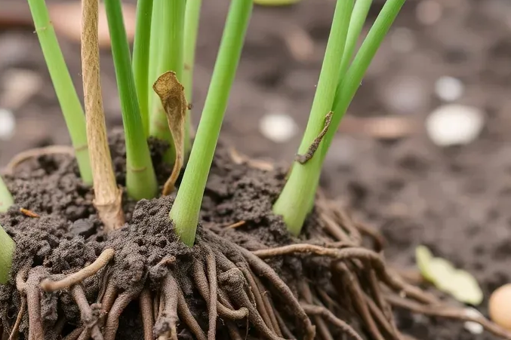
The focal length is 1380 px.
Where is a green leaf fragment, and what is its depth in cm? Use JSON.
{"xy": [449, 277], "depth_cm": 41.4}
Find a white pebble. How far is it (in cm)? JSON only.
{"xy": [454, 125], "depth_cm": 51.1}
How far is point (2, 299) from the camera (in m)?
0.334
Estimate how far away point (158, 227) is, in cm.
32.9
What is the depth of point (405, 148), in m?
0.496
